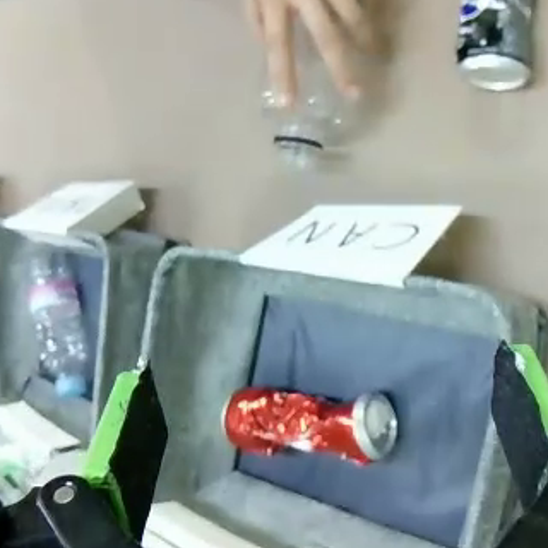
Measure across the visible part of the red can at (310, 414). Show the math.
Physical size ≈ 4.5 cm
Edges: (309, 453), (312, 393)
Size in pixels = √((312 - 309)² + (453 - 393)²) = 60 px
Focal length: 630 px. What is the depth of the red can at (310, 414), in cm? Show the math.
Distance from the camera = focal length · physical size / size in pixels = 630 · 4.5 / 60 = 47.2 cm
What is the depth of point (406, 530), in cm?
43.1
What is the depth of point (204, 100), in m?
0.621
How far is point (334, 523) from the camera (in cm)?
45.2
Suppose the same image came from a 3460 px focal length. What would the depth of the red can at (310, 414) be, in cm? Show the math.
Distance from the camera = focal length · physical size / size in pixels = 3460 · 4.5 / 60 = 259.5 cm
